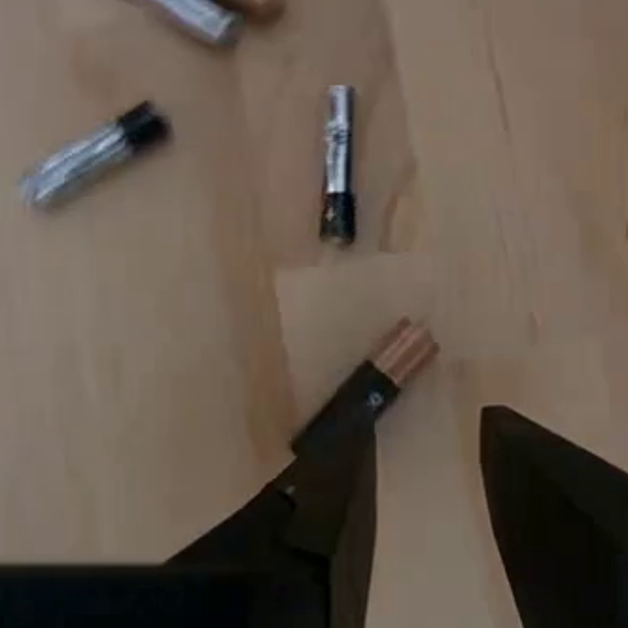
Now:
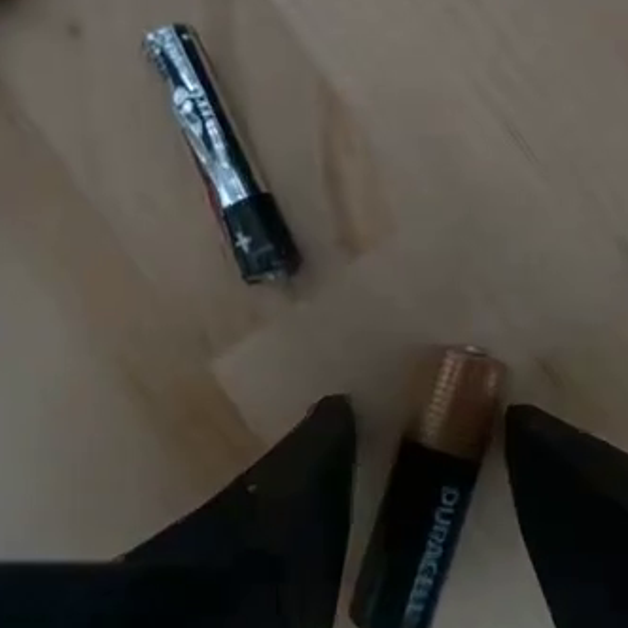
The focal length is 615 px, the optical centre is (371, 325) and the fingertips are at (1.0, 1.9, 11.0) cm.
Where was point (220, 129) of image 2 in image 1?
[346, 151]
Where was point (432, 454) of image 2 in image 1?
[377, 373]
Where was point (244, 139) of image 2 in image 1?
[355, 162]
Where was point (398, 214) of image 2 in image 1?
[416, 241]
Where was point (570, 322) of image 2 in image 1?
[486, 345]
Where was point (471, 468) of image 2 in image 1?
[395, 389]
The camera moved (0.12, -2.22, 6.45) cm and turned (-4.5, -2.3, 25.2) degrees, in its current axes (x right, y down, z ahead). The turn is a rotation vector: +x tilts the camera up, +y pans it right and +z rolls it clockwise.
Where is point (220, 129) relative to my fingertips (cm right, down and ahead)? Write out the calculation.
Same point in image 1: (346, 151)
Lens distortion: small
Without the rotation = (346, 151) rotated by (4.5, 2.3, -25.2) degrees = (286, 122)
Shift in x = 286 - 220 = 66 px
Pixels from centre = 286 - 371 = -85 px
Depth = (focal length * move right - pixels from centre * move ahead) / shift = (615 * 0.12 - (-85) * 6.45) / 66 = (73.8 - (-548.25)) / 66 = 622.05 / 66 = 9.4 cm
Right of the camera = (x - centre x) * depth / focal length = (220 - 371) * 9.4 / 615 = -2.3 cm
Down from the camera = (y - centre y) * depth / focal length = (129 - 325) * 9.4 / 615 = -3.0 cm
From the fingertips = (right, down, depth) - fingertips = (-2.3, -3.0, 9.4) - (1.0, 1.9, 11.0) = (-3.3, -4.9, -1.6) cm
Would closing now pinch that exact spot? no
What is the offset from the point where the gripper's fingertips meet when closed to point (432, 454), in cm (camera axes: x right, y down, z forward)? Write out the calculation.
Same point in image 1: (377, 373)
Lens distortion: small
Without the rotation = (377, 373) rotated by (4.5, 2.3, -25.2) degrees = (410, 314)
Shift in y = 314 - 454 = -140 px
Pixels from centre = 314 - 325 = -11 px
Depth = (focal length * move down - pixels from centre * move ahead) / shift = (615 * (-2.22) - (-11) * 6.45) / (-140) = (-1365.3 - (-70.95)) / (-140) = -1294.35 / (-140) = 9.2 cm
Right of the camera = (x - centre x) * depth / focal length = (432 - 371) * 9.2 / 615 = 0.9 cm
Down from the camera = (y - centre y) * depth / focal length = (454 - 325) * 9.2 / 615 = 1.9 cm
From the fingertips = (right, down, depth) - fingertips = (0.9, 1.9, 9.2) - (1.0, 1.9, 11.0) = (-0.1, 0.0, -1.8) cm
Would closing now pinch that exact spot? yes
